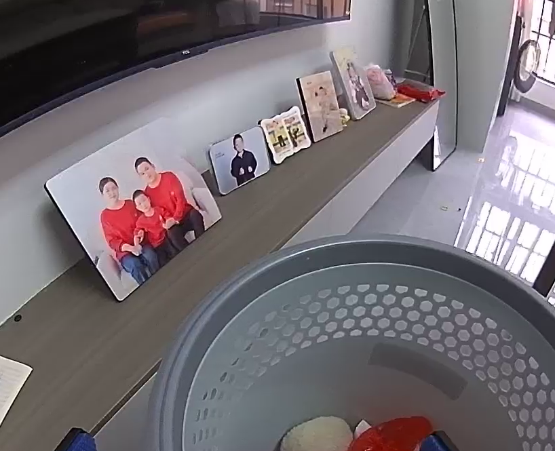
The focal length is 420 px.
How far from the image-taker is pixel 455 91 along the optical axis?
2.037 meters

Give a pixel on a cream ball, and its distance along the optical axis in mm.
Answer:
[315,441], 342 mm

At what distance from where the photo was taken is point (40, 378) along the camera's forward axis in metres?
0.540

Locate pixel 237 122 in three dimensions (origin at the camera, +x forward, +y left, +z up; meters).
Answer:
(1.054, 0.099, 0.270)

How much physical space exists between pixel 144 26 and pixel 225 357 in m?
0.611

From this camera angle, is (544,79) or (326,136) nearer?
(326,136)

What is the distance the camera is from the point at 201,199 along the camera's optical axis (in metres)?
0.840

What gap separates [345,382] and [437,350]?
3.45 inches

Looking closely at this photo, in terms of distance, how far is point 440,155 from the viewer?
6.571 ft

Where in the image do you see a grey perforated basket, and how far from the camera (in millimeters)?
(393,299), 297 millimeters

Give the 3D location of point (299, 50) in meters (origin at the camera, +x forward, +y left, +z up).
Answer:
(1.179, -0.069, 0.533)

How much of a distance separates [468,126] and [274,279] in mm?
2234

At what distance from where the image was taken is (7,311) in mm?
634

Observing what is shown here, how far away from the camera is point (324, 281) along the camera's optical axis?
0.929 feet

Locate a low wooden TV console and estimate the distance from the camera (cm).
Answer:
(122,340), 60.8 cm

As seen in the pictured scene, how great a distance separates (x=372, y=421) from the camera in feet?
1.195

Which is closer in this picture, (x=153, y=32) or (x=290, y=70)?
(x=153, y=32)

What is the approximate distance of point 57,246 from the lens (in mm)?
706

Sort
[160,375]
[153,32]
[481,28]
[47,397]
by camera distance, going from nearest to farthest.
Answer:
[160,375] < [47,397] < [153,32] < [481,28]

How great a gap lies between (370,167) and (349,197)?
0.145m
